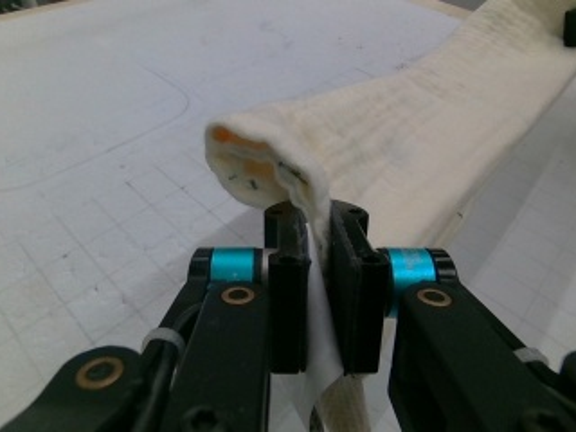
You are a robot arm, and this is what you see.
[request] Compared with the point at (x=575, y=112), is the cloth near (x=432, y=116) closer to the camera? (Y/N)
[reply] Y
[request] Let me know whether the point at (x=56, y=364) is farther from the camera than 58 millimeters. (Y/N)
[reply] Y
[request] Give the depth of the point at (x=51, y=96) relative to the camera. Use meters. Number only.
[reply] 0.266
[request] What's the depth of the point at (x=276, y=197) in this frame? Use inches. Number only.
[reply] 5.3
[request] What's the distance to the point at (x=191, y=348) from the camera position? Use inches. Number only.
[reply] 2.4
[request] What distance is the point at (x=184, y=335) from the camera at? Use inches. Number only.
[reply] 2.7
